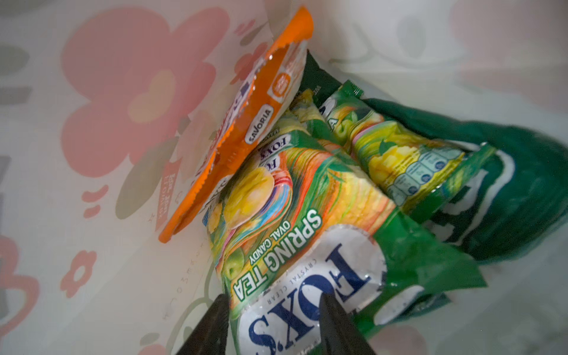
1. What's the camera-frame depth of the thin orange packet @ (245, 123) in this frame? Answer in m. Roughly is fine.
0.11 m, roughly.
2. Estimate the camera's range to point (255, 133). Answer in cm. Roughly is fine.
12 cm.
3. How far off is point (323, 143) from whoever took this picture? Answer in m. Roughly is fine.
Looks like 0.14 m.
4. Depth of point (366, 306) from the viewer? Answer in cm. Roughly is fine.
It's roughly 10 cm from the lens.
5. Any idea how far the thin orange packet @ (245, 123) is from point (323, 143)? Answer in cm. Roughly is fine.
They're about 6 cm apart.
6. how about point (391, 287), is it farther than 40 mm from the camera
yes
